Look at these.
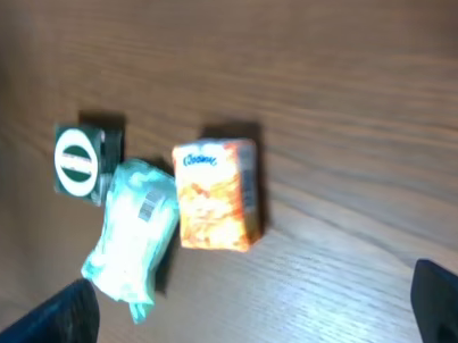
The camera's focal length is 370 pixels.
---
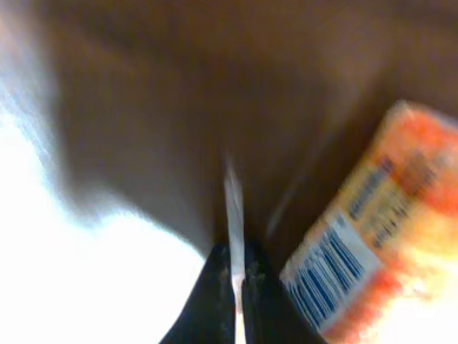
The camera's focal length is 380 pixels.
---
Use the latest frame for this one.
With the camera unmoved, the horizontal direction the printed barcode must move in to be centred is left.
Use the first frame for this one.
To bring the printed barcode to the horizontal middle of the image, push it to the right.
